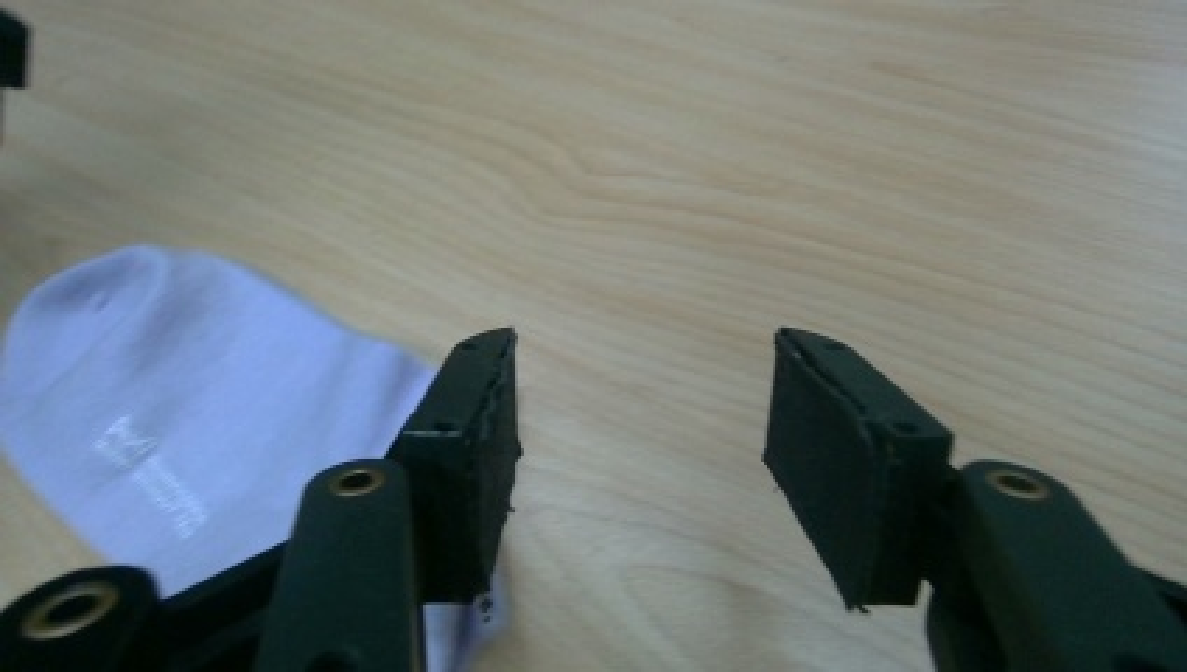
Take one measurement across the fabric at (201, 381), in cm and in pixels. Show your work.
Physical span ≈ 8.6 cm
Opposite edges: (98, 549), (264, 280)
Apparent span = √((264 − 98)² + (549 − 280)²) = 316 px
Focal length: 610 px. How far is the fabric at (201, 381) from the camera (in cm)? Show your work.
Distance = focal length × physical span / apparent span = 610 × 8.6 / 316 = 16.6 cm
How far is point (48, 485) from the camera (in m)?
0.164
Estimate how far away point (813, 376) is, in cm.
8.6
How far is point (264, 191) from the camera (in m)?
0.236
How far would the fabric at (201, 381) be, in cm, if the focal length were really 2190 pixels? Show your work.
Distance = focal length × physical span / apparent span = 2190 × 8.6 / 316 = 59.6 cm
